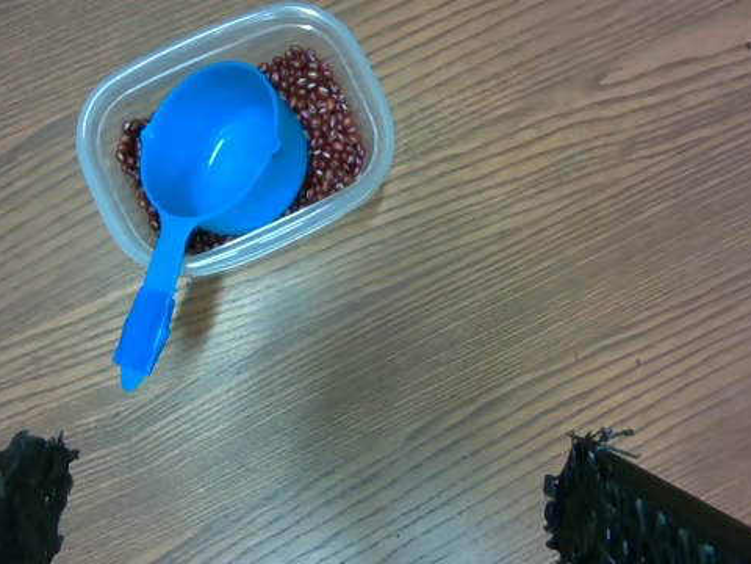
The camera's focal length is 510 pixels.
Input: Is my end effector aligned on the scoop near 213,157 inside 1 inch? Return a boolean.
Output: false
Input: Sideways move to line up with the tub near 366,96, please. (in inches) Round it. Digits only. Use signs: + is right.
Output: 1
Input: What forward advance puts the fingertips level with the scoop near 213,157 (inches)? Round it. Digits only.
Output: 9
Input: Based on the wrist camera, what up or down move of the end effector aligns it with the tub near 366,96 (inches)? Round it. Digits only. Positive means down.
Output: -2
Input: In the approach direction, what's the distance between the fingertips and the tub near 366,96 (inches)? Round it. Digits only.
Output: 8
